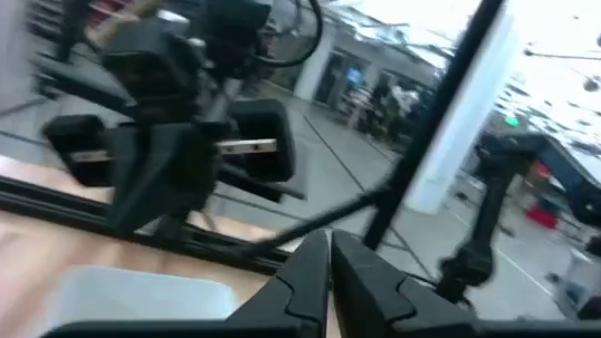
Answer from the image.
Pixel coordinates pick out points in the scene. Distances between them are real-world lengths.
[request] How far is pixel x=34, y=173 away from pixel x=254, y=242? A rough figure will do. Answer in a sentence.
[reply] The distance separating pixel x=34, y=173 and pixel x=254, y=242 is roughly 18 inches.
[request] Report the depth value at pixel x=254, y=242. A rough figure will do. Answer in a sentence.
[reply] The estimated depth of pixel x=254, y=242 from the camera is 29 inches.
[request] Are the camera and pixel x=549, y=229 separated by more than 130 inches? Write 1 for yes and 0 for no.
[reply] 1
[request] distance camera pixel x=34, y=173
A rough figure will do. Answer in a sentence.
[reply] Pixel x=34, y=173 is at a depth of 27 inches.
